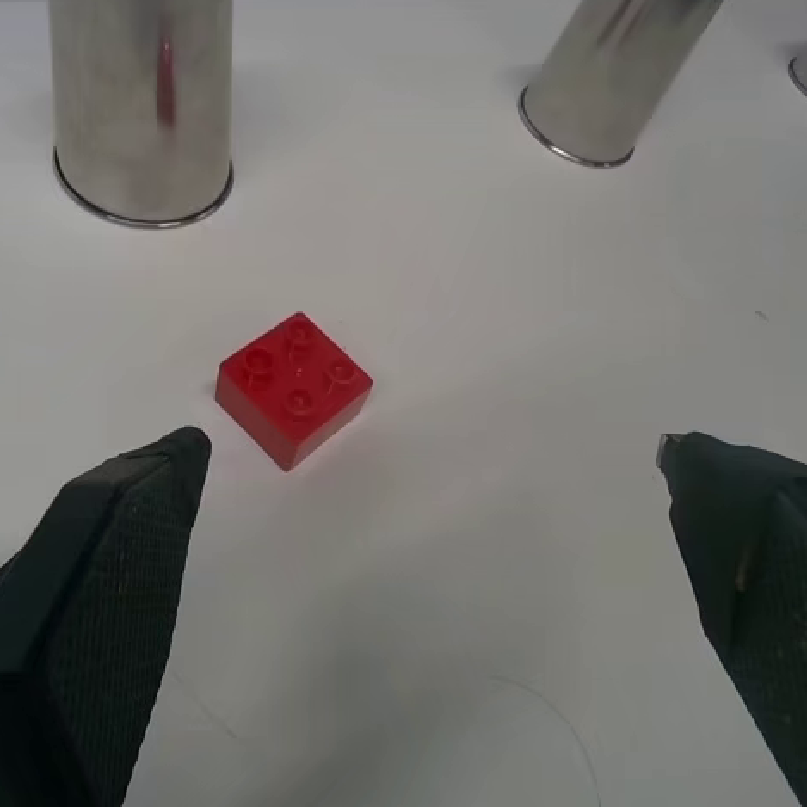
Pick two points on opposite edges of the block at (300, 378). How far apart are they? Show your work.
Physical span ≈ 3.5 cm
Edges: (246, 430), (335, 345)
Apparent span = √((335 - 246)² + (430 - 345)²) = 123 px
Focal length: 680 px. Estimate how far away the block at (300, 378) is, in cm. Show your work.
Depth = focal length · physical span / apparent span = 680 · 3.5 / 123 = 19.3 cm
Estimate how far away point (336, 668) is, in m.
0.163
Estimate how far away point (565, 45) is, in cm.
28.0
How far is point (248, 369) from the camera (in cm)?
18.0
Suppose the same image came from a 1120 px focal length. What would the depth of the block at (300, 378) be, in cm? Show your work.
Depth = focal length · physical span / apparent span = 1120 · 3.5 / 123 = 31.9 cm
